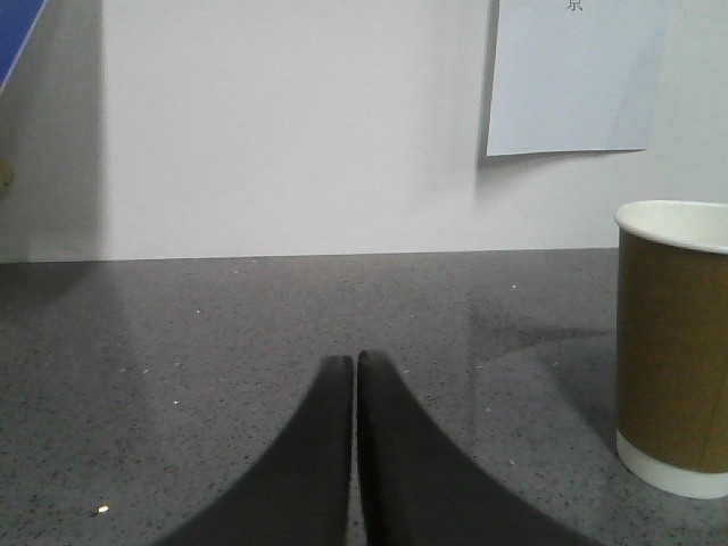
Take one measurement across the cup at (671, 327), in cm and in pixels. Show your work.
Physical span ≈ 15.2 cm
Opposite edges: (671, 201), (671, 494)
Span in pixels = 494 − 201 = 293 px
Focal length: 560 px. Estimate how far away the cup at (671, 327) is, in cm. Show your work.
Distance from the camera = focal length × physical span ÷ span in pixels = 560 × 15.2 ÷ 293 = 29.1 cm
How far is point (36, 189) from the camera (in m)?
0.63
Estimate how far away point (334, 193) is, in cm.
64.8
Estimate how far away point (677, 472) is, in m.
0.27
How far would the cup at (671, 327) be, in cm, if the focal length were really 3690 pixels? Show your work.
Distance from the camera = focal length × physical span ÷ span in pixels = 3690 × 15.2 ÷ 293 = 191.4 cm
